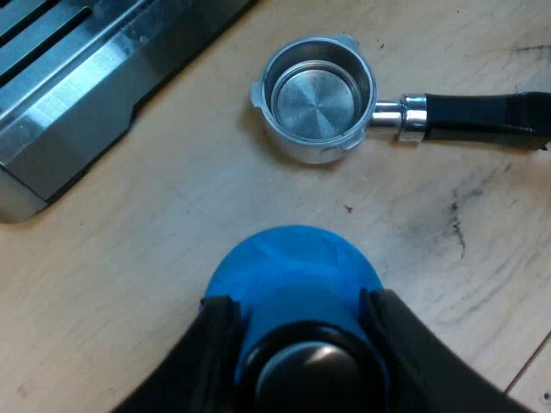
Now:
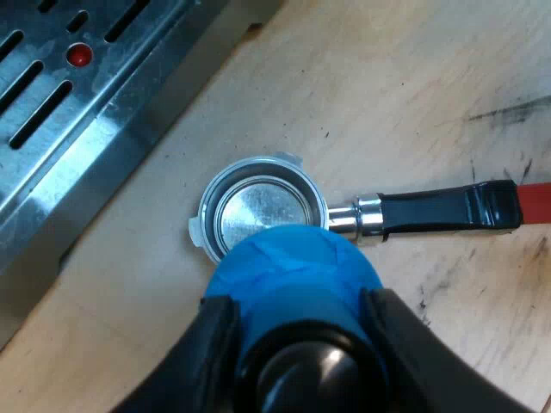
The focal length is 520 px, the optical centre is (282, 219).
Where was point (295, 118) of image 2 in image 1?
[354, 28]
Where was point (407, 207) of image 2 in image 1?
[451, 107]
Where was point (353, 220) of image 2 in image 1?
[398, 115]
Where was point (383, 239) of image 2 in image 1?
[424, 137]
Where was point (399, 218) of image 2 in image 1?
[442, 115]
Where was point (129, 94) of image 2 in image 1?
out of view
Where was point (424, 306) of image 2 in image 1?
[455, 208]
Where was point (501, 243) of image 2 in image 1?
[535, 163]
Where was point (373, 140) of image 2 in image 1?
[424, 56]
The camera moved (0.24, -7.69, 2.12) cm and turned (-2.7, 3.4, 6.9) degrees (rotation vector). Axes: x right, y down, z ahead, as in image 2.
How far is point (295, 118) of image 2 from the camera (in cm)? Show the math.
Same point in image 1: (354, 28)
Lens distortion: small
Corrected for the turn = (354, 28) rotated by (2.7, -3.4, -6.9) degrees = (299, -5)
Shift in y = -5 − 118 = -123 px
Pixels from centre = -5 − 219 = -224 px
Depth = (focal length × move down − pixels from centre × move ahead) / shift = (520 × (-7.69) − (-224) × 2.12) / (-123) = (-3998.8 − (-474.88)) / (-123) = -3523.92 / (-123) = 28.6 cm
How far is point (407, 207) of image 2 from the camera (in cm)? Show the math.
Same point in image 1: (451, 107)
Lens distortion: small
Corrected for the turn = (451, 107) rotated by (2.7, -3.4, -6.9) degrees = (403, 66)
Shift in y = 66 − 207 = -141 px
Pixels from centre = 66 − 219 = -153 px
Depth = (focal length × move down − pixels from centre × move ahead) / shift = (520 × (-7.69) − (-153) × 2.12) / (-141) = (-3998.8 − (-324.36)) / (-141) = -3674.44 / (-141) = 26.1 cm
